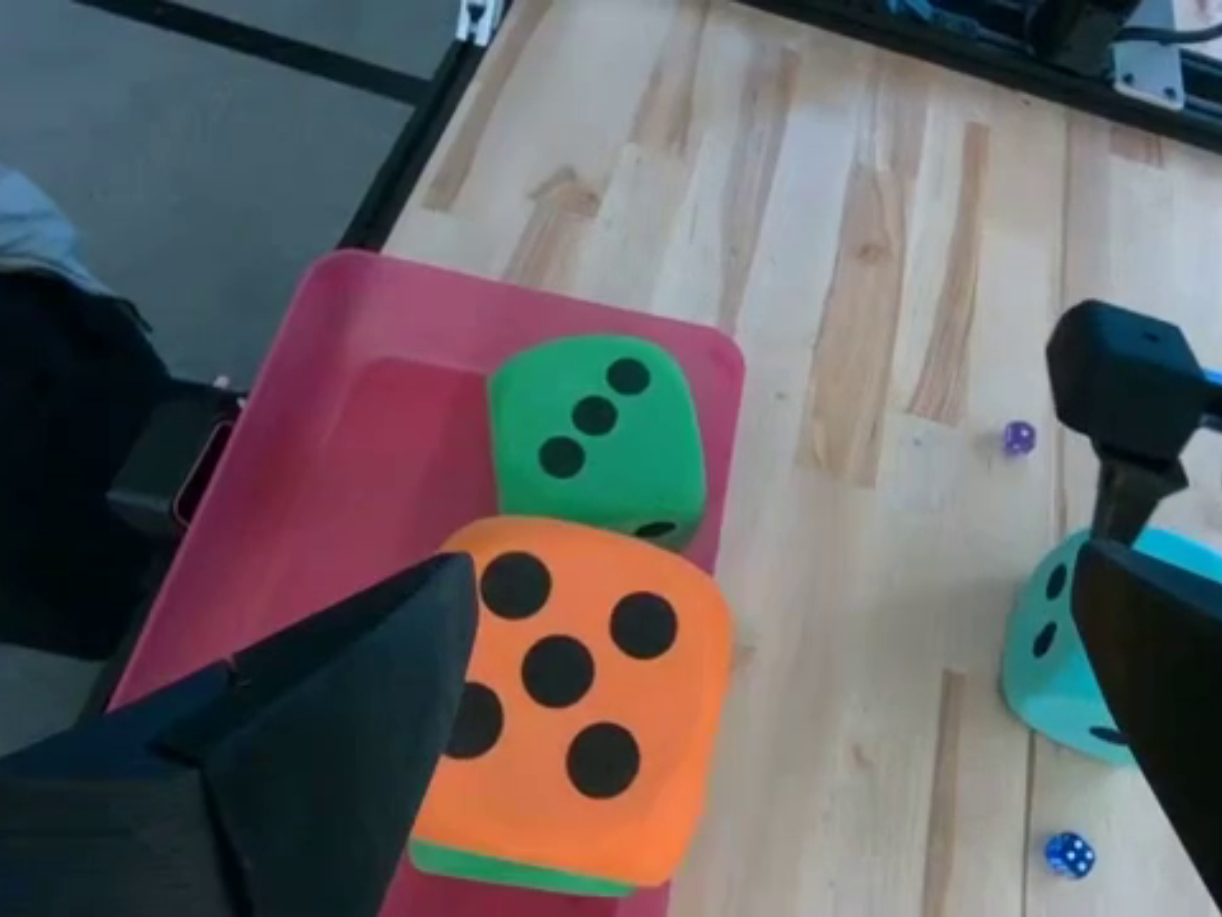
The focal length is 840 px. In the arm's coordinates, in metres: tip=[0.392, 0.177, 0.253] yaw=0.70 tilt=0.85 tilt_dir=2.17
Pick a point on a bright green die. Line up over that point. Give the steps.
Bright green die: pixel (594, 439)
Going straight down, the gripper lands at: (710, 730)
Offset right in the image ≈ -0.037 m
Offset up in the image ≈ 0.115 m
Image right, in the arm's axes = (cos(yaw), sin(yaw)) = (cos(0.70), sin(0.70)) = (0.765, 0.644)
Image up, in the arm's axes = (-sin(yaw), cos(yaw)) = (-0.644, 0.765)
Move = offset right · image right + offset up · image up = -0.037 · (0.765, 0.644) + 0.115 · (-0.644, 0.765) = (-0.102, 0.064) m
New position = tip + move = (0.392, 0.177) + (-0.102, 0.064) = (0.290, 0.241) m
Length of the move = √((-0.102)² + 0.064²) = 0.120 m
Lined up before moving (within 0.02 m)? 0.120 ≥ 0.02, so no
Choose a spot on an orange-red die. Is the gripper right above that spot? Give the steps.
Orange-red die: pixel (574, 694)
Going straight down, the gripper lands at: (710, 730)
Offset right in the image ≈ -0.032 m
Offset up in the image ≈ 0.006 m
Image right, in the arm's axes = (cos(yaw), sin(yaw)) = (cos(0.70), sin(0.70)) = (0.765, 0.644)
Image up, in the arm's axes = (-sin(yaw), cos(yaw)) = (-0.644, 0.765)
Move = offset right · image right + offset up · image up = -0.032 · (0.765, 0.644) + 0.006 · (-0.644, 0.765) = (-0.028, -0.016) m
New position = tip + move = (0.392, 0.177) + (-0.028, -0.016) = (0.364, 0.161) m
Length of the move = √((-0.028)² + (-0.016)²) = 0.032 m
Lined up (within 0.02 m)? 0.032 ≥ 0.02, so no
